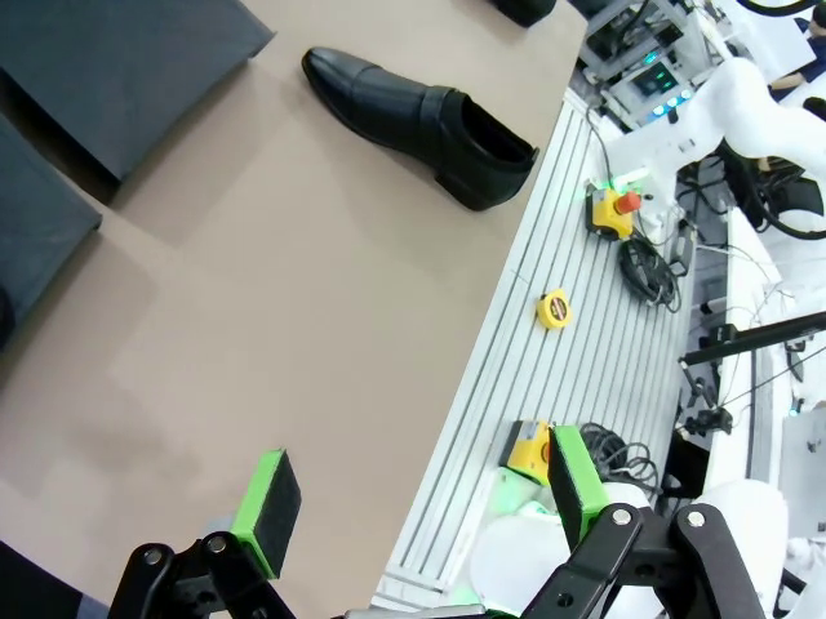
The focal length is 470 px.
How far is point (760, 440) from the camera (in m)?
0.885
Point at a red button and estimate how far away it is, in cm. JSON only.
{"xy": [633, 201], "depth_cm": 78.3}
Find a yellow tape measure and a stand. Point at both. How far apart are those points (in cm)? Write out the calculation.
Yellow tape measure: pixel (555, 311), depth ≈ 73.2 cm
Stand: pixel (118, 58), depth ≈ 28.4 cm
Offset across the image ≈ 50.7 cm
Depth offset = 73.2 - 28.4 = 44.8 cm
Distance = √(offset across the image² + depth offset²) = √(50.7² + 44.8²) = 67.7 cm
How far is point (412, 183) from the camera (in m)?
0.498
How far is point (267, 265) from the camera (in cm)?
40.1
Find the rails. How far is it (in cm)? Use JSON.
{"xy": [516, 388], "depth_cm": 68.8}
